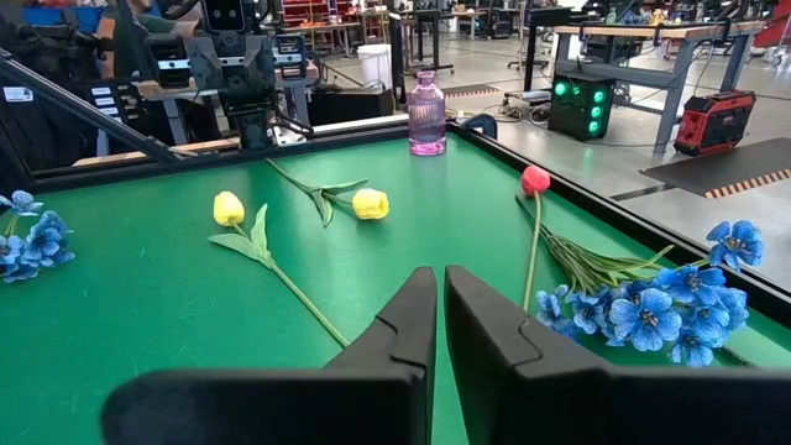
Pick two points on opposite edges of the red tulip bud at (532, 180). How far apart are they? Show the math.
Real span ≈ 3.7 cm
Edges: (521, 186), (548, 173)
Span in pixels = √((548 - 521)² + (186 - 173)²) = 30 px
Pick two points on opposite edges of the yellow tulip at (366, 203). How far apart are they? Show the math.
Real span ≈ 4.1 cm
Edges: (352, 203), (387, 203)
Span in pixels = 387 - 352 = 35 px
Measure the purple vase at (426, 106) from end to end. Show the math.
Real span ≈ 13.4 cm
Edges: (425, 72), (428, 154)
Span in pixels = √((428 - 425)² + (154 - 72)²) = 82 px
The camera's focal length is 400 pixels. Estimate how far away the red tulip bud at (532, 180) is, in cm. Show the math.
Distance from the camera = focal length · real span / span in pixels = 400 · 3.7 / 30 = 49.3 cm
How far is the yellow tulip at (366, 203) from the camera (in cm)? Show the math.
Distance from the camera = focal length · real span / span in pixels = 400 · 4.1 / 35 = 46.9 cm
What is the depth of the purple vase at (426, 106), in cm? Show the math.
Distance from the camera = focal length · real span / span in pixels = 400 · 13.4 / 82 = 65.4 cm
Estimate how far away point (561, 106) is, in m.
3.311
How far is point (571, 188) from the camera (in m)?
0.503
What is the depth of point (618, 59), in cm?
330.7
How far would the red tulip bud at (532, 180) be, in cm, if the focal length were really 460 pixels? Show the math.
Distance from the camera = focal length · real span / span in pixels = 460 · 3.7 / 30 = 56.7 cm
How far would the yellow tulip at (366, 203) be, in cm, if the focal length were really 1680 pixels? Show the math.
Distance from the camera = focal length · real span / span in pixels = 1680 · 4.1 / 35 = 196.8 cm
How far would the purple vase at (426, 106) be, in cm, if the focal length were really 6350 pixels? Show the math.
Distance from the camera = focal length · real span / span in pixels = 6350 · 13.4 / 82 = 1037.7 cm
